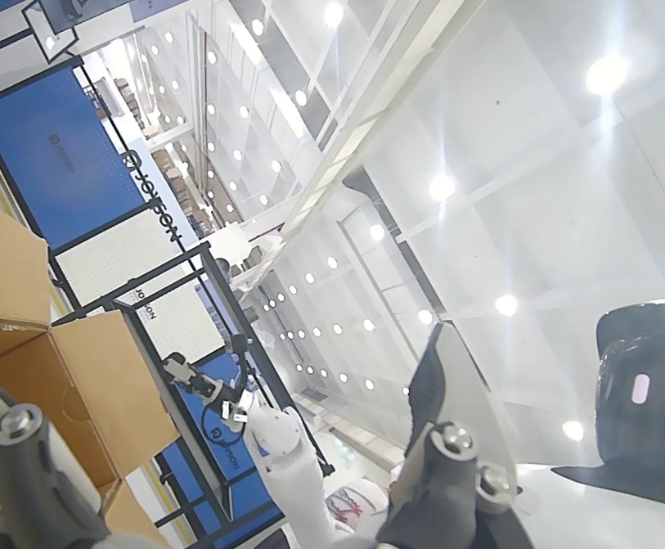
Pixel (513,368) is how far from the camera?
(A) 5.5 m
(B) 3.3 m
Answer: A
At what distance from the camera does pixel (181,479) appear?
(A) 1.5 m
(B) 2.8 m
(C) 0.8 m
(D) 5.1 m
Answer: B
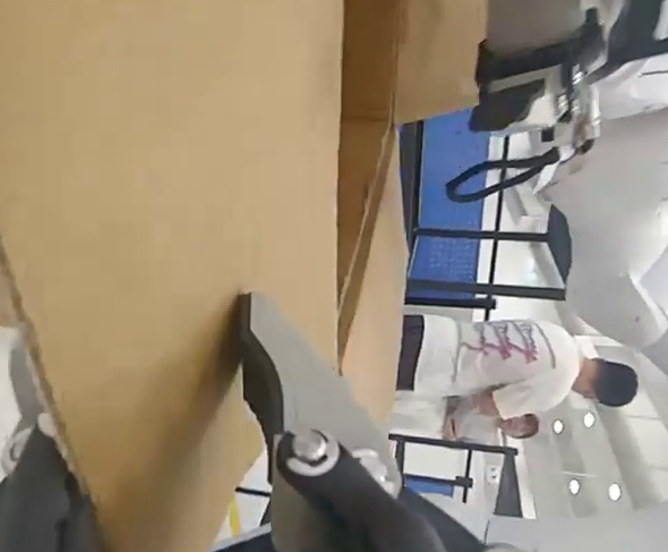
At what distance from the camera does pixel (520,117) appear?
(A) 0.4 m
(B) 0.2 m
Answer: B
